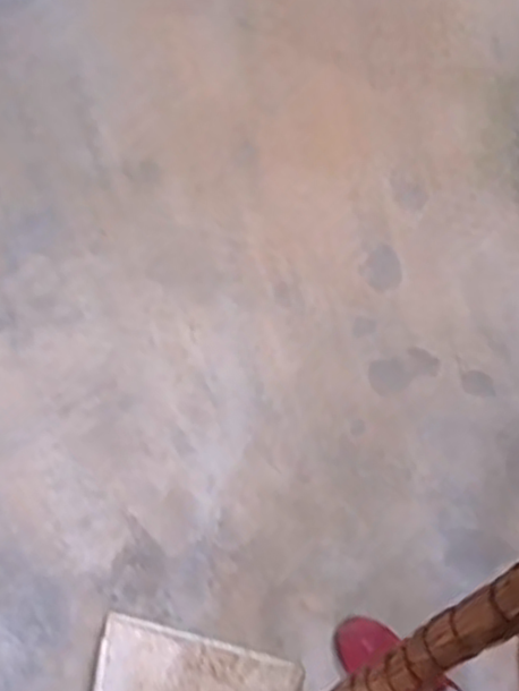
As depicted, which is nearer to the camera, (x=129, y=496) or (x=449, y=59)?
(x=129, y=496)

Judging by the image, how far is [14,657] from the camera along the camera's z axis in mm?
1051

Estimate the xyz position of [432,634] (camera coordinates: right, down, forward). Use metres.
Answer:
(0.153, 0.255, 0.668)

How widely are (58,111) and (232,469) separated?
637 millimetres

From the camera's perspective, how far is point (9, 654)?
105.2cm

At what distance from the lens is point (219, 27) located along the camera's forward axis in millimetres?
1219

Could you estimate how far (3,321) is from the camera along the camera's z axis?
1.135m

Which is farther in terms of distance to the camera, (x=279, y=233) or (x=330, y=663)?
(x=279, y=233)

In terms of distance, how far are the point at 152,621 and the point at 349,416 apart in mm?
411

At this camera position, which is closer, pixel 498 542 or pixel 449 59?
pixel 498 542

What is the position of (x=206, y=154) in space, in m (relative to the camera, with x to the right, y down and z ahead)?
(-0.085, -0.309, 1.184)

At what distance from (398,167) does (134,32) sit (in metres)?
0.491

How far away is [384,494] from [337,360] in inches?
8.37

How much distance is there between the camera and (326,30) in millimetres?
1226

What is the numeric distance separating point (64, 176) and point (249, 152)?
300 millimetres

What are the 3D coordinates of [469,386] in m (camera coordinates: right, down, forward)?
(0.326, 0.063, 1.157)

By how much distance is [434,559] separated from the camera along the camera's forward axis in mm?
1108

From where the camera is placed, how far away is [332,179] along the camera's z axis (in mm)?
1201

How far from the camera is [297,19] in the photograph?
4.027 ft

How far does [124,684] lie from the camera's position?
1044 millimetres

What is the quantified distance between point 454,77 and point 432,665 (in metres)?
0.937
